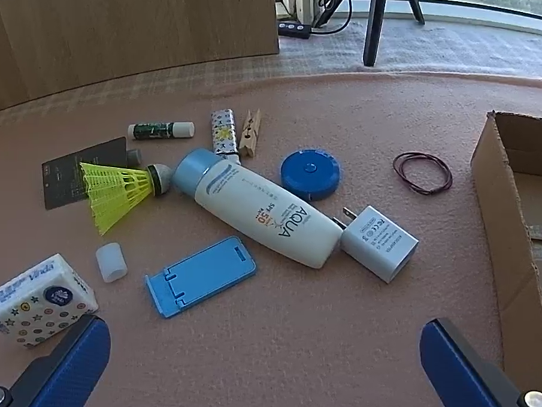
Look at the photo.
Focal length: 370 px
Q: If a finger tracing straight across the picture must touch the blue tape measure before the tissue pack, does it start from the right or left?
[A] right [B] left
A: [A]
Q: Suppose the yellow shuttlecock is pushed on its right side, camera view. Does it slide toward the white charger?
[A] yes [B] no
A: [B]
Q: Suppose I rotate this shot 90° clockwise to make it portrait. Will the clothespin sit higher or lower in the frame than the tissue pack?
[A] lower [B] higher
A: [A]
Q: Viewed in portrait after an anticlockwise quarter-turn, does the yellow shuttlecock lie toward the bottom or top?
[A] top [B] bottom
A: [B]
Q: If a tool must reach the white sunscreen bottle at pixel (257, 211) from the side facing the white charger, is that left or right, from the camera's view?
[A] left [B] right
A: [B]
